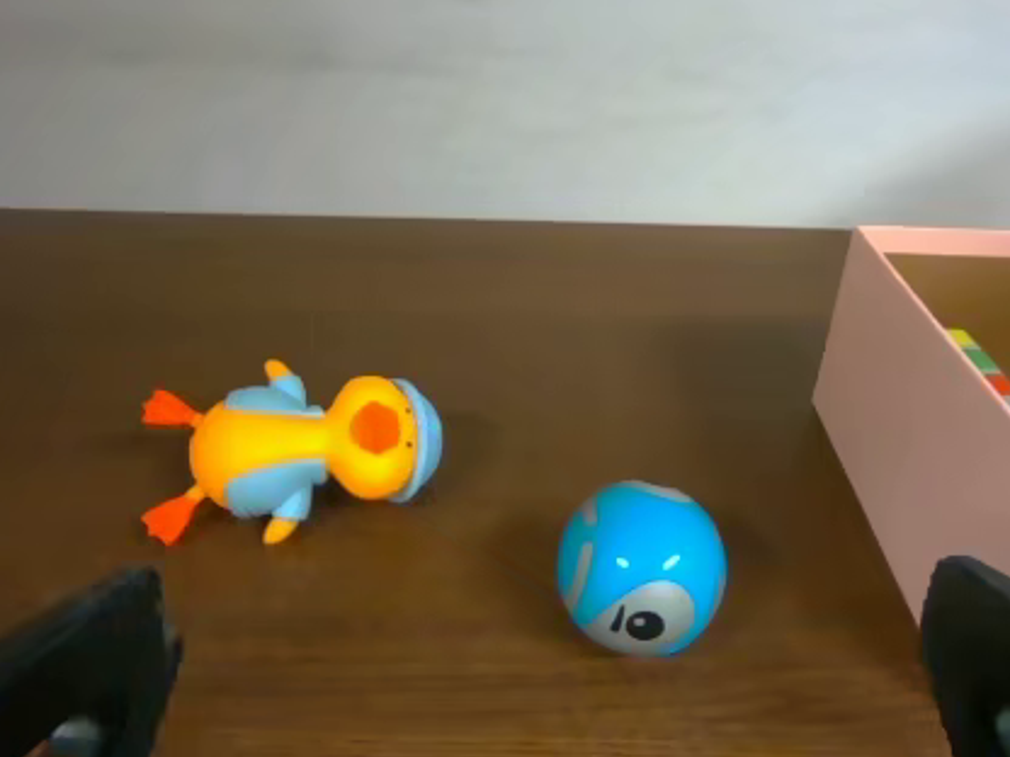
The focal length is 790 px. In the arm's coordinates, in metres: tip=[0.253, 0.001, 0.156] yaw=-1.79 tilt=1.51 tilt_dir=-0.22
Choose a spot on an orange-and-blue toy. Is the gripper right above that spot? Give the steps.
Orange-and-blue toy: at (270, 442)
Spot straight below the gripper: below the picture
Offset right in the picture ≈ -0.109 m
Offset up in the picture ≈ 0.182 m
Picture right, in the arm's axes = (cos(yaw), sin(yaw)) = (cos(-1.79), sin(-1.79)) = (-0.217, -0.976)
Picture up, in the arm's axes = (-sin(yaw), cos(yaw)) = (0.976, -0.217)
Move = offset right * picture right + offset up * picture up = -0.109 * (-0.217, -0.976) + 0.182 * (0.976, -0.217) = (0.201, 0.067) m
New position = tip + move = (0.253, 0.001) + (0.201, 0.067) = (0.454, 0.068) m
Distance to move = sqrt(0.201^2 + 0.067^2) = 0.212 m
Lined up (within 0.02 m)? 0.212 >= 0.02, so no
